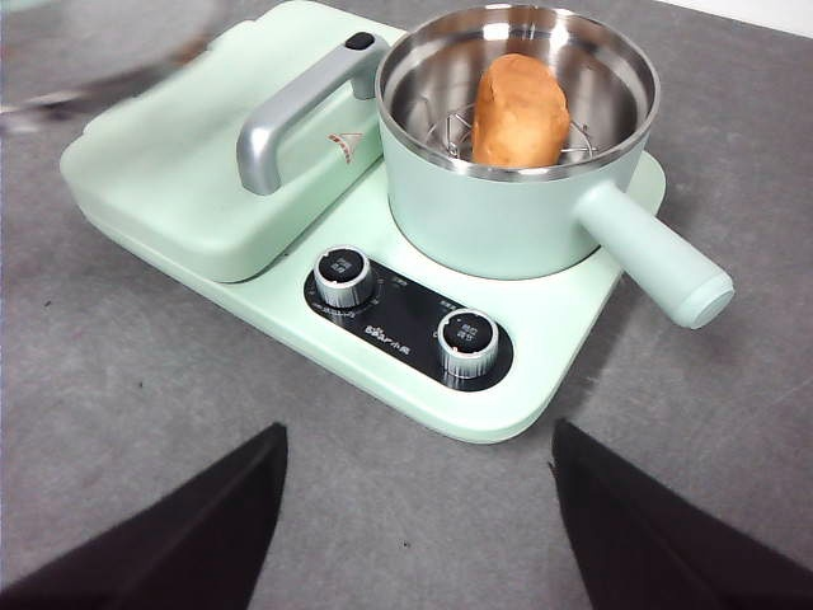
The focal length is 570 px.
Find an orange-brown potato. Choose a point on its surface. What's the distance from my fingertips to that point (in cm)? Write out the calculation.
Where the fingertips would meet: at (421, 440), depth ≈ 12.3 cm
Orange-brown potato: at (521, 108), depth ≈ 31.8 cm
Ahead = object depth - fingertip depth = 31.8 - 12.3 = 19.5 cm
Right of the fingertips ≈ 5.7 cm
Down from the fingertips ≈ -13.7 cm
Total distance = sqrt(ahead^2 + right^2 + down^2) = sqrt(19.5^2 + 5.7^2 + (-13.7)^2) = 24.5 cm
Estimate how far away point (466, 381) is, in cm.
30.8
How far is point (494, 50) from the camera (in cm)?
37.8
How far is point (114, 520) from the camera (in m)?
0.33
